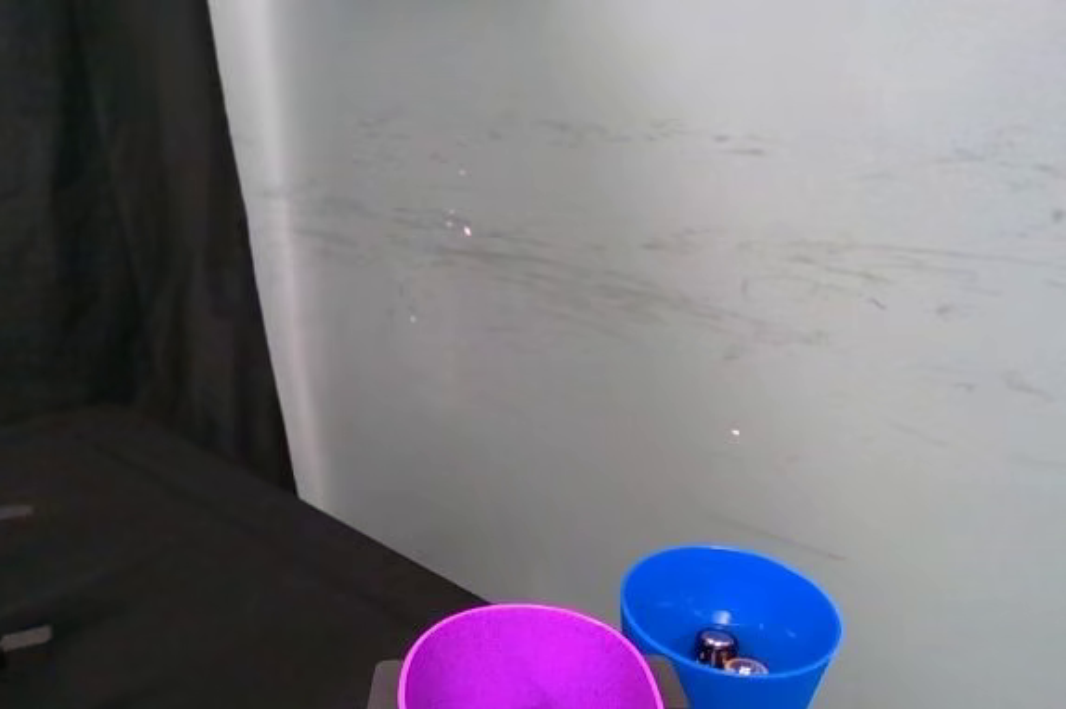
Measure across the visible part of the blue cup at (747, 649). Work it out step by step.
Real size ≈ 6.0 cm
Opposite edges: (622, 587), (818, 685)
Size in the image = √((818 − 622)² + (685 − 587)²) = 219 px
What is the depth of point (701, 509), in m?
0.714
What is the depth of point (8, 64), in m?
0.697
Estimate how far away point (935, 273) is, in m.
0.521
